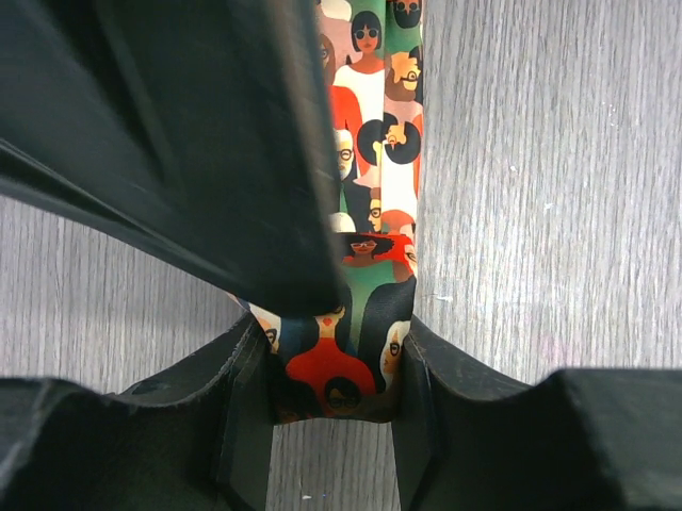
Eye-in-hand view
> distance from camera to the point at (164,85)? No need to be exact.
5 centimeters.
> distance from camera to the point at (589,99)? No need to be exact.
15 centimeters.
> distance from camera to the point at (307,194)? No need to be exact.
6 centimeters.
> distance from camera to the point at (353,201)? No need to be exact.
14 centimeters.
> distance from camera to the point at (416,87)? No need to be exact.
14 centimeters.
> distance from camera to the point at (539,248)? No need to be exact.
15 centimeters.
